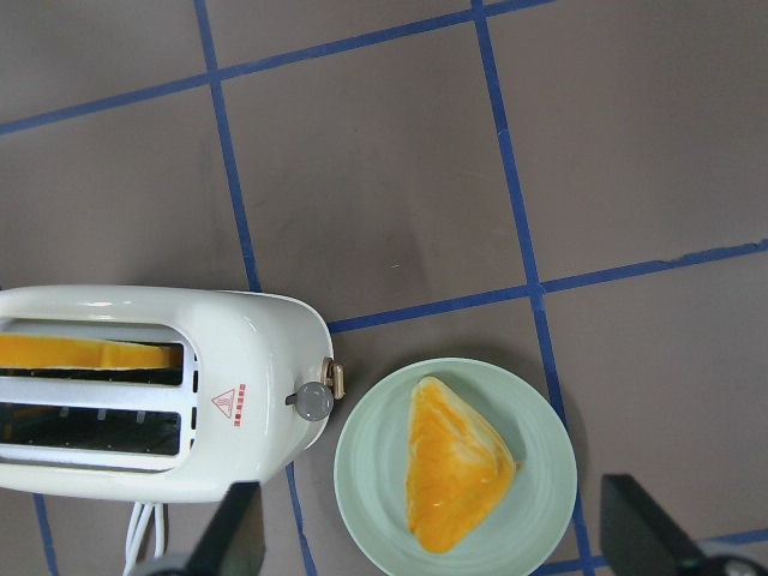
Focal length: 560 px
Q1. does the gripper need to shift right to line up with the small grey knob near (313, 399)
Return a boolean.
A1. false

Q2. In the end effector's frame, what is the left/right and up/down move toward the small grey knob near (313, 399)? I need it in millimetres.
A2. It's 58 millimetres to the left and 32 millimetres down in the gripper's frame.

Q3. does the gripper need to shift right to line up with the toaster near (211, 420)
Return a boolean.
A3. false

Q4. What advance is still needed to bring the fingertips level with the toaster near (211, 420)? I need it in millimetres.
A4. The toaster near (211, 420): 166 millimetres.

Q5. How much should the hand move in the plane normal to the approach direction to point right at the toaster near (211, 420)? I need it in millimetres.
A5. Aligning the claw with the toaster near (211, 420) in the gripper's own frame takes 116 millimetres to the left and 39 millimetres down.

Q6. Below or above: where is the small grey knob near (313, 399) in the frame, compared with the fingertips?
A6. In the frame, the small grey knob near (313, 399) is above the fingertips.

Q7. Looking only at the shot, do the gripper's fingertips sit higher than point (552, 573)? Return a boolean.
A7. True.

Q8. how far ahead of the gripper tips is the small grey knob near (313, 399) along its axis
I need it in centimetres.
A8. About 18.5 centimetres.

